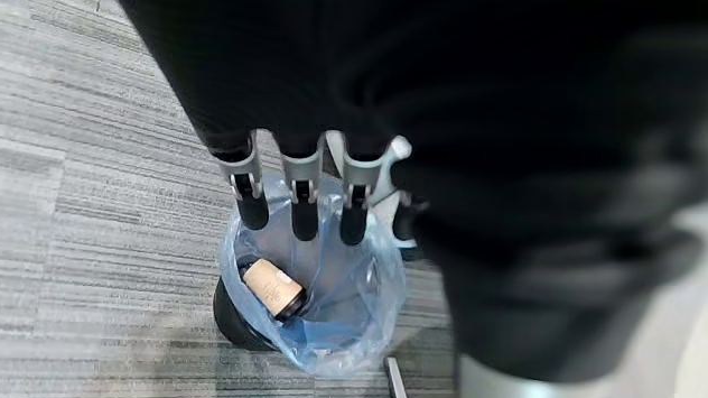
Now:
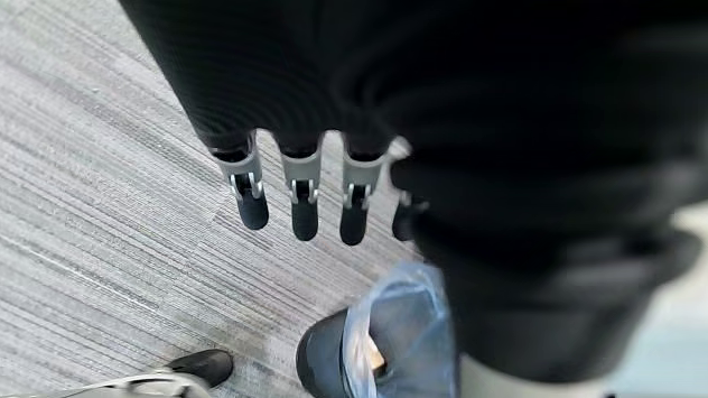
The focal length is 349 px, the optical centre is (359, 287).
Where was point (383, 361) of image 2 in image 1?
[301, 288]
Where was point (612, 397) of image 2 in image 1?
hidden
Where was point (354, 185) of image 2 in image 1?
on the gripper
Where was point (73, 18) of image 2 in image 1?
out of view
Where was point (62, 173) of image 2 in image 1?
out of view
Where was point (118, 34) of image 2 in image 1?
out of view
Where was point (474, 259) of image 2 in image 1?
on the gripper
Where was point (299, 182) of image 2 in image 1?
on the gripper
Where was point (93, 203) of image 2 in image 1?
out of view
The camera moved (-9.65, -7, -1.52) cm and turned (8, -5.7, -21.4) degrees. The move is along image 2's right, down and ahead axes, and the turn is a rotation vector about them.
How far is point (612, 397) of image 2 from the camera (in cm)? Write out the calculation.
In image 1: hidden, so can't triangulate
Estimated depth ~ 94.5 cm
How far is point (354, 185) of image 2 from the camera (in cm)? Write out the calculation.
In image 1: it moves with the camera, so can't triangulate
Estimated depth ~ 15.6 cm
